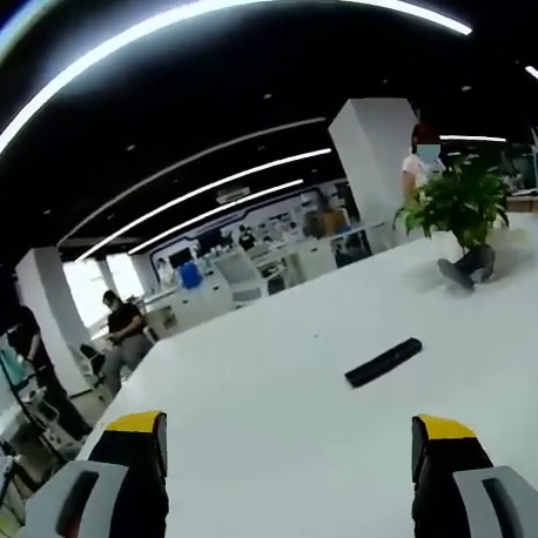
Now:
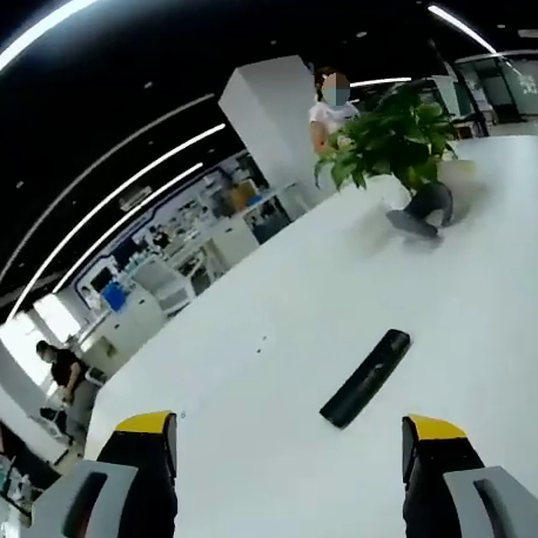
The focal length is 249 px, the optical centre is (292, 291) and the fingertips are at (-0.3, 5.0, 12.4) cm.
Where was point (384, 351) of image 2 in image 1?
[403, 348]
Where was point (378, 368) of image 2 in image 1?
[395, 357]
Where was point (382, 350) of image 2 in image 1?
[401, 347]
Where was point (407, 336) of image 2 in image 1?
[420, 344]
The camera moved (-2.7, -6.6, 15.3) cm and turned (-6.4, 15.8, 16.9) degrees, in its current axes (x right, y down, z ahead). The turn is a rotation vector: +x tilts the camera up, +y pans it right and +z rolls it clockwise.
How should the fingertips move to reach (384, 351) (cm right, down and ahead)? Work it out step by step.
In image 1: (403, 348)
Lens distortion: noticeable, but triangulation still works here
With the camera's turn undone = (403, 348) rotated by (6.4, -15.8, -16.9) degrees = (334, 294)
Shift in y = 294 - 351 = -57 px
Pixels from centre = 294 - 291 = 3 px
Depth = (focal length × move down - pixels from centre × move ahead) / shift = (249 × (-6.6) - 3 × 15.3) / (-57) = (-1643.4 - 45.9) / (-57) = -1689.3 / (-57) = 29.6 cm
Right of the camera ≈ 11.7 cm
Down from the camera ≈ 7.7 cm
Offset = (right, down, depth) - fingertips = (11.7, 7.7, 29.6) - (-0.3, 5.0, 12.4) = (12.0, 2.7, 17.2) cm
Between the fingers? no
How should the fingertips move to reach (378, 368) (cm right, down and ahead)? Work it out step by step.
In image 1: (395, 357)
Lens distortion: noticeable, but triangulation still works here
With the camera's turn undone = (395, 357) rotated by (6.4, -15.8, -16.9) degrees = (330, 304)
Shift in y = 304 - 368 = -64 px
Pixels from centre = 304 - 291 = 13 px
Depth = (focal length × move down - pixels from centre × move ahead) / shift = (249 × (-6.6) - 13 × 15.3) / (-64) = (-1643.4 - 198.9) / (-64) = -1842.3 / (-64) = 28.8 cm
Right of the camera ≈ 10.8 cm
Down from the camera ≈ 9.6 cm
Offset = (right, down, depth) - fingertips = (10.8, 9.6, 28.8) - (-0.3, 5.0, 12.4) = (11.1, 4.6, 16.4) cm
Between the fingers? no
